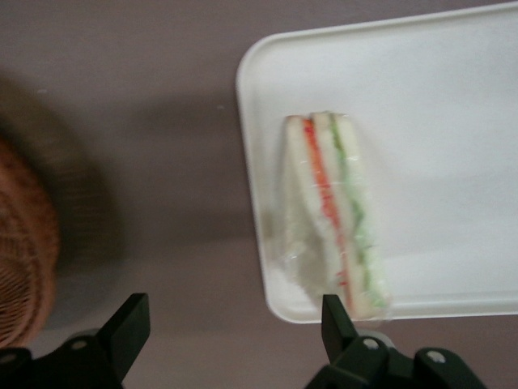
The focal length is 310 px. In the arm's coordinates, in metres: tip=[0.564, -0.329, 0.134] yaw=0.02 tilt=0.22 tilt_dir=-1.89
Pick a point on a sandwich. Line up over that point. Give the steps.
Sandwich: at (333, 211)
Going straight down, the gripper lands at: (257, 205)
Offset right in the picture ~ 0.058 m
Offset up in the picture ~ 0.020 m
Picture right, in the arm's axes = (cos(yaw), sin(yaw)) = (cos(0.02), sin(0.02)) = (1.000, 0.020)
Picture up, in the arm's axes = (-sin(yaw), cos(yaw)) = (-0.020, 1.000)
Move = offset right * picture right + offset up * picture up = 0.058 * (1.000, 0.020) + 0.020 * (-0.020, 1.000) = (0.058, 0.021) m
New position = tip + move = (0.564, -0.329) + (0.058, 0.021) = (0.622, -0.308) m
Distance to move = sqrt(0.058**2 + 0.021**2) = 0.062 m
Lined up before the move (within 0.02 m)? 0.062 >= 0.02, so no
